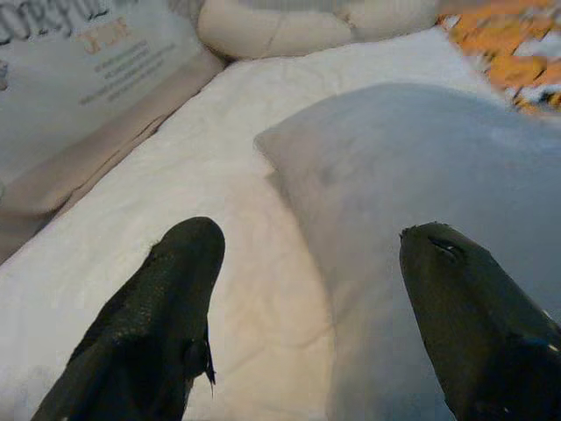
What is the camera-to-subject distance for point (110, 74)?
784mm

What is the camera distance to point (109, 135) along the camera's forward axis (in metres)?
0.77

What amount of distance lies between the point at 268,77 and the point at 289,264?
2.374ft

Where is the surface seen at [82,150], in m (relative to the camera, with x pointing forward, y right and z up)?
(0.708, -0.398, 0.121)

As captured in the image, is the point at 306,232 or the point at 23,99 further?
the point at 23,99

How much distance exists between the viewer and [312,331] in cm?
34.6

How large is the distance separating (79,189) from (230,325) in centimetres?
46.7

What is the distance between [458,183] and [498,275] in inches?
6.85

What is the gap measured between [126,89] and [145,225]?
45.4 cm

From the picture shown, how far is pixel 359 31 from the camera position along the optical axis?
1.08 meters

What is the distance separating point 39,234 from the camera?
572 mm

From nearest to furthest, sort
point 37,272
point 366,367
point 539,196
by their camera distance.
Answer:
1. point 366,367
2. point 539,196
3. point 37,272

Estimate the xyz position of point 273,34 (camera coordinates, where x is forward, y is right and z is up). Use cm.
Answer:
(110.6, -3.2, 54.7)

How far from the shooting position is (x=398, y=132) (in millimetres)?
287

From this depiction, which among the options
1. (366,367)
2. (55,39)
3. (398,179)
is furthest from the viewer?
(55,39)

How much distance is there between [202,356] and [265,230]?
0.38m

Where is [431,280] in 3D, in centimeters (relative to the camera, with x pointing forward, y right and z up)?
(8.4, 3.5, -1.6)

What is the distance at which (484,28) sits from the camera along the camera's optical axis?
0.93 meters

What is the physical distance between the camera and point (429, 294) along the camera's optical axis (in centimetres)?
8.5

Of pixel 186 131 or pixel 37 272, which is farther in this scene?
pixel 186 131

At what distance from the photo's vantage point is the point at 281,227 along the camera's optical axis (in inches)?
18.17

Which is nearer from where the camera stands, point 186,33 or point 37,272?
point 37,272

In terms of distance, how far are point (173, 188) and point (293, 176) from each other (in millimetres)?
289
